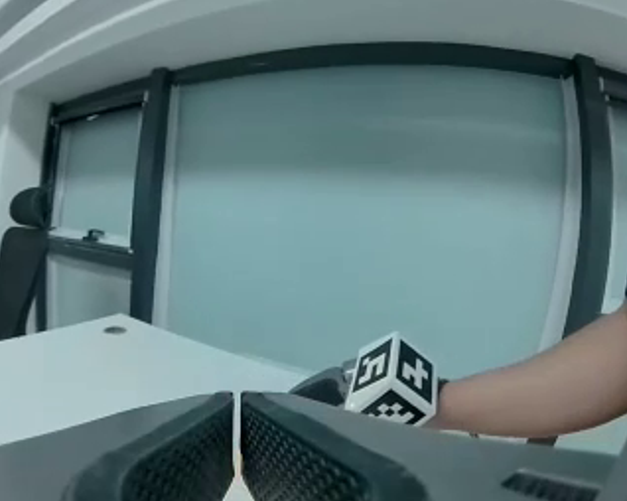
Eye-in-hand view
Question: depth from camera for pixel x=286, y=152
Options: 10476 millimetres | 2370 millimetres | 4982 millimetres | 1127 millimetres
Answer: 1127 millimetres

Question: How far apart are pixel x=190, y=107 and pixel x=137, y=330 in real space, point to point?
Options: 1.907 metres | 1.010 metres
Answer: 1.010 metres

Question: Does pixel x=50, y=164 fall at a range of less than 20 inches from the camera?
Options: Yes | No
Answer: No

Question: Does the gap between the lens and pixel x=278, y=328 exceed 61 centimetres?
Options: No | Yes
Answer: Yes

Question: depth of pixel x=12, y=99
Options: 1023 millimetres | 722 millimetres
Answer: 1023 millimetres

